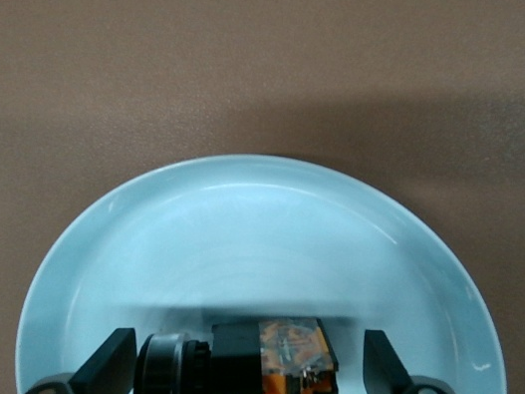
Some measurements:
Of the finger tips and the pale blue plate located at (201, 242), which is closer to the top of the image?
The pale blue plate located at (201, 242) is closer to the top edge than the finger tips.
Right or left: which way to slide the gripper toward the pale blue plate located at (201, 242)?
The pale blue plate located at (201, 242) lies to the gripper's left.
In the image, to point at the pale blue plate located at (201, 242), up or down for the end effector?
To be aimed dead at the pale blue plate located at (201, 242), I should move in my camera view up.
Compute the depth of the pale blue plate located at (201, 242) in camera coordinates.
The depth of the pale blue plate located at (201, 242) is 14.7 centimetres.
